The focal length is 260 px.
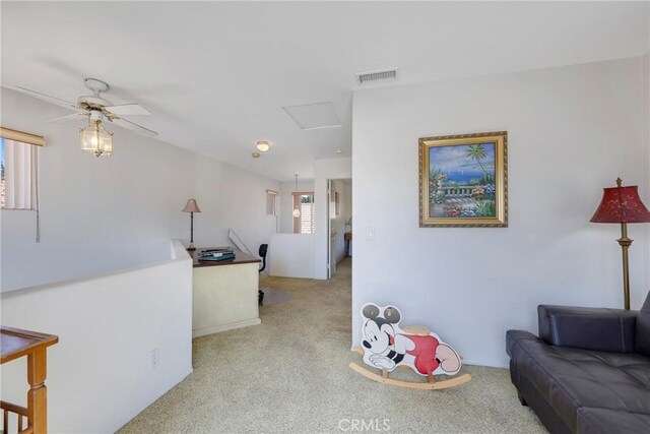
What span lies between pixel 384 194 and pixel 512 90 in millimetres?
1339

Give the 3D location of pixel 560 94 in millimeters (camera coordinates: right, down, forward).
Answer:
(1892, -989, 2088)

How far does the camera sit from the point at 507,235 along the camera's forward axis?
7.11 ft

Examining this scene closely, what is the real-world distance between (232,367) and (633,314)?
113 inches

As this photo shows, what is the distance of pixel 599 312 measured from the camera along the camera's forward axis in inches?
65.5

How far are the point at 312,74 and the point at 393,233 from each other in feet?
5.09

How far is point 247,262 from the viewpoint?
10.5ft

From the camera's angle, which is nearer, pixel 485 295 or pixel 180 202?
pixel 485 295

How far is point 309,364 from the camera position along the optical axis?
226 centimetres

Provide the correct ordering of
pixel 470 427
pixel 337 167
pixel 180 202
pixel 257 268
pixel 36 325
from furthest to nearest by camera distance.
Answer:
pixel 337 167 → pixel 180 202 → pixel 257 268 → pixel 470 427 → pixel 36 325

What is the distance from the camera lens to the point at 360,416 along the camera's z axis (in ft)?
5.44

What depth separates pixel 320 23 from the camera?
5.33ft

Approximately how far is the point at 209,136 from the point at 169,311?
2.74m

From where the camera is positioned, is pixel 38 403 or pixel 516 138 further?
pixel 516 138

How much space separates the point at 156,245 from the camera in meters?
3.93

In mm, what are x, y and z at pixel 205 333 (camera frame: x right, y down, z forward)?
(-1332, 1304, 2896)

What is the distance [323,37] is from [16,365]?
2370 millimetres

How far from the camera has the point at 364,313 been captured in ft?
7.33

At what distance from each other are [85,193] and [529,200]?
455 cm

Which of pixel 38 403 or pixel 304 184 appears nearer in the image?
pixel 38 403

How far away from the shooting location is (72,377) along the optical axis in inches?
53.2

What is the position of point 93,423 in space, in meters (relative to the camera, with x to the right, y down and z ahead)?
(-1.28, 1.14, 1.44)

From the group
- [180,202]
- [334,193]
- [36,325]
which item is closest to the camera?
[36,325]
